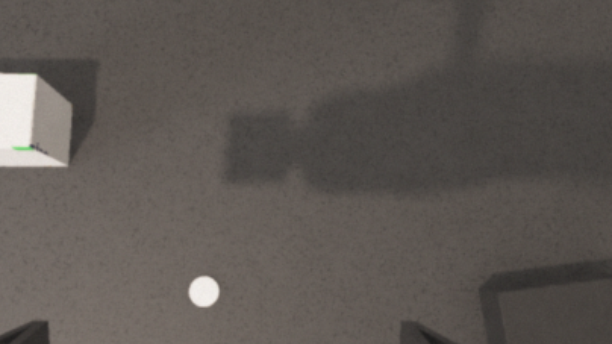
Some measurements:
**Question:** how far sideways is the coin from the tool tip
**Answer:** Maybe 2.7 cm to the left.

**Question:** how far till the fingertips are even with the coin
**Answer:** About 17.6 cm along the axis.

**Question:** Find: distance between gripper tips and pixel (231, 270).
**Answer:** I estimate 19.0 cm.

